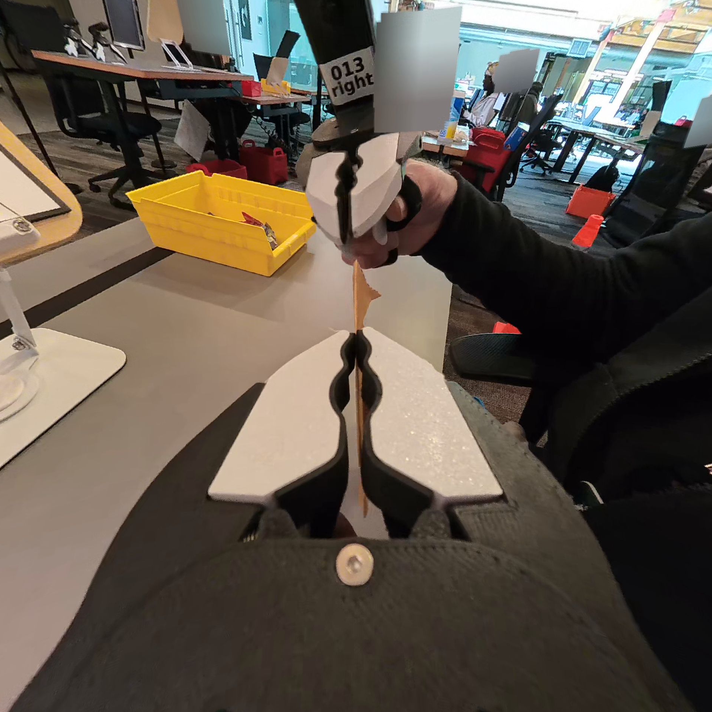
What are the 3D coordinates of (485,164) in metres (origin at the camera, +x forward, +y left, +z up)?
(1.931, -0.837, 1.230)

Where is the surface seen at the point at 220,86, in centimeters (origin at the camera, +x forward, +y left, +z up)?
(231.3, 103.3, 206.5)

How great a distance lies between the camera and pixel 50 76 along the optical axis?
1914 mm

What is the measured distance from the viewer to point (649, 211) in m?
1.936

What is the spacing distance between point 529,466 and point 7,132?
52.8 centimetres

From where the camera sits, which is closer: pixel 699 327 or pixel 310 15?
pixel 310 15

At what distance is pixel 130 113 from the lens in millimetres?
2266

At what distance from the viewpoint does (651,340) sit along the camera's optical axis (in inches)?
10.60

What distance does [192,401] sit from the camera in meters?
0.370

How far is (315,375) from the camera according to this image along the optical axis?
0.318ft

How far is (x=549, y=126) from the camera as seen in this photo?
4979 mm

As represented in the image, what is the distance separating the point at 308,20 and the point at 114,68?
2.400m

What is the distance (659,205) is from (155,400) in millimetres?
2825

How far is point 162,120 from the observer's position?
489.2 cm

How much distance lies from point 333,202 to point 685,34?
7.934 m

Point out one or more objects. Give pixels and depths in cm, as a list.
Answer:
- orange paper (359, 304): 15.6 cm
- yellow bin (223, 222): 52.9 cm
- grey table (200, 330): 46.2 cm

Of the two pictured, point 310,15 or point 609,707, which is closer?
point 609,707
